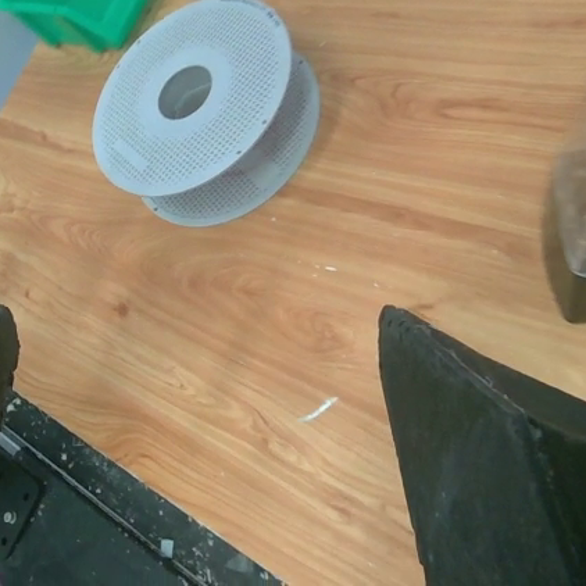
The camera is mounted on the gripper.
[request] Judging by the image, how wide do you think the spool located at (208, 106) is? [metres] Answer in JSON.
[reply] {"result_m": 0.180}
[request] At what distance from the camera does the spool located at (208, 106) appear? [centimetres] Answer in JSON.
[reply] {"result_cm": 48.8}
